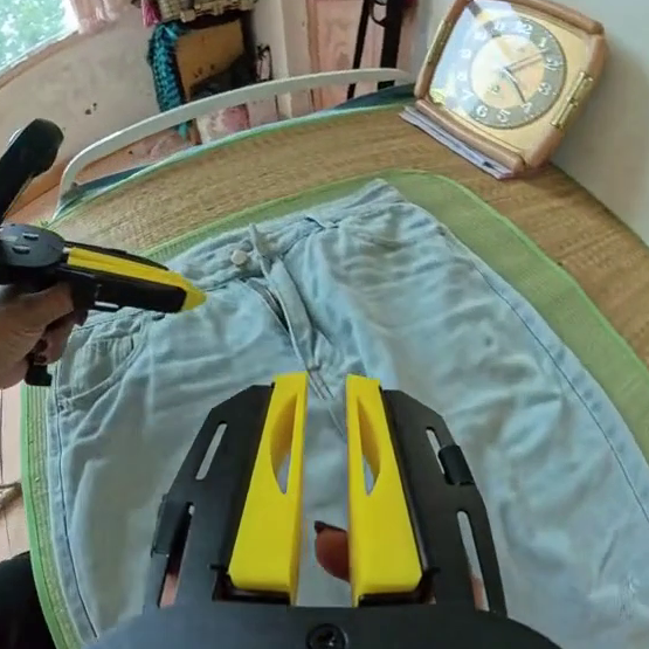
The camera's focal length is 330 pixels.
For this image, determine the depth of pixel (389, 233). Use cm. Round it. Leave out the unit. 43
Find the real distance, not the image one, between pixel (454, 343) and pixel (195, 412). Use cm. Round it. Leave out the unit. 27
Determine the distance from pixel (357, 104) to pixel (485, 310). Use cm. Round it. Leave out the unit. 68
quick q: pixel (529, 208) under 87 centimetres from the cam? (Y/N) Y
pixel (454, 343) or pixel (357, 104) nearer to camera pixel (454, 343)
